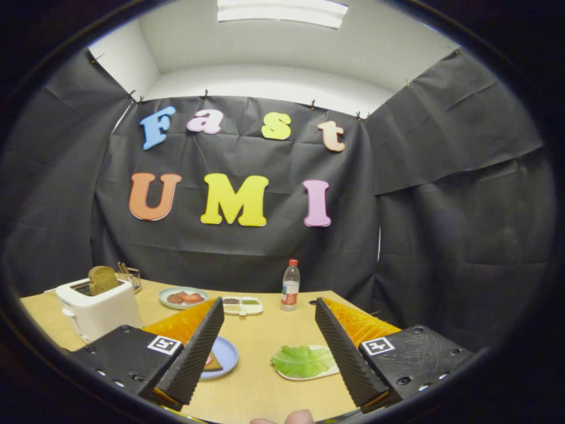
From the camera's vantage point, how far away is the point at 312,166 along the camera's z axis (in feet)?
3.682

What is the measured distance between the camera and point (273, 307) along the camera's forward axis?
0.656 meters

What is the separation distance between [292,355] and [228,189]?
3.073ft

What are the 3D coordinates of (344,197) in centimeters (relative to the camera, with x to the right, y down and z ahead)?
(38.3, -10.3, 112.7)

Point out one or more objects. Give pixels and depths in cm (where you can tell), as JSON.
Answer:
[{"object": "brown slice", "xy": [103, 279]}, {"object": "leafy greens", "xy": [302, 360]}, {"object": "wooden counter", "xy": [255, 386]}, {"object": "capped bottle", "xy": [290, 286], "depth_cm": 63.7}, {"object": "white toaster", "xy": [99, 310]}, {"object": "small divided dish", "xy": [243, 304], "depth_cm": 64.6}]

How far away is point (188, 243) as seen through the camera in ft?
2.988

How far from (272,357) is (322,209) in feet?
2.988

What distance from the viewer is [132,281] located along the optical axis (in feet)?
1.719

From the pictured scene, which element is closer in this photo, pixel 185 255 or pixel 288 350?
pixel 288 350

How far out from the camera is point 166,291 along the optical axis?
61.2 cm

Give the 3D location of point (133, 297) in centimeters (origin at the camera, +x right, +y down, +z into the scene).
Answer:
(-36.6, 24.1, 30.7)

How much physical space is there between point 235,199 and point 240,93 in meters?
0.937

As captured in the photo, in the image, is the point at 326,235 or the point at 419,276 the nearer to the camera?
the point at 419,276

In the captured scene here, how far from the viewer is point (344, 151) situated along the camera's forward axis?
1170mm

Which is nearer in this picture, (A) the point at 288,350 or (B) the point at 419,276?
(A) the point at 288,350

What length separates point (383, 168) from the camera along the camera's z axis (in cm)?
107.3

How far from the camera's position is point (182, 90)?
103.4 cm

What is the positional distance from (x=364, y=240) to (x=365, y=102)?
1.379m
